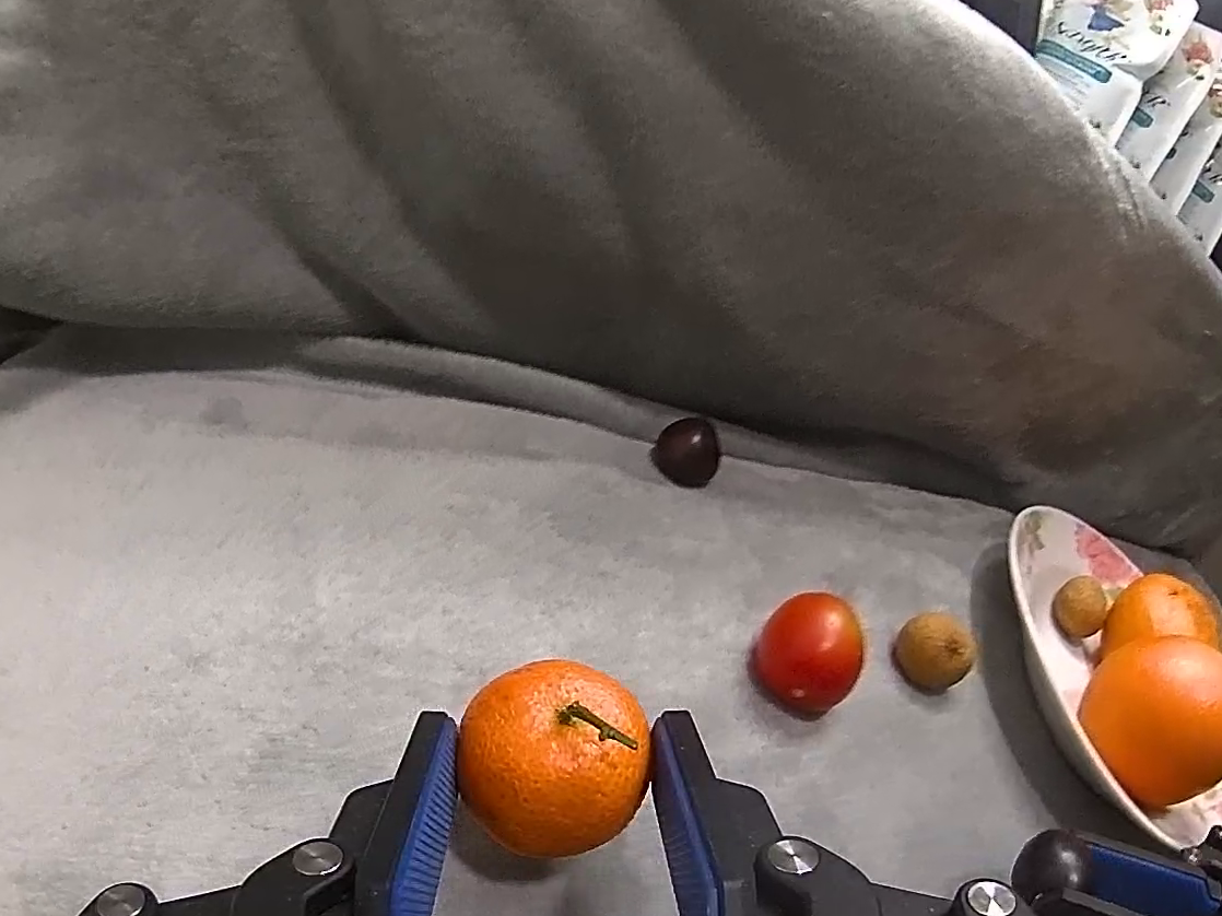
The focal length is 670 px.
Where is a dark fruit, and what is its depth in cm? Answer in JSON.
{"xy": [686, 449], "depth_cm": 22.7}
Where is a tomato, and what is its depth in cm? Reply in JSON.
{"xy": [808, 657], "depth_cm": 17.0}
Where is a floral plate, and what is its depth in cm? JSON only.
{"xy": [1050, 548], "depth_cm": 25.3}
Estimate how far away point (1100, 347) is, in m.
0.22
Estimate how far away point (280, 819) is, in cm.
12.4
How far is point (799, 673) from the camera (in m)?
0.17
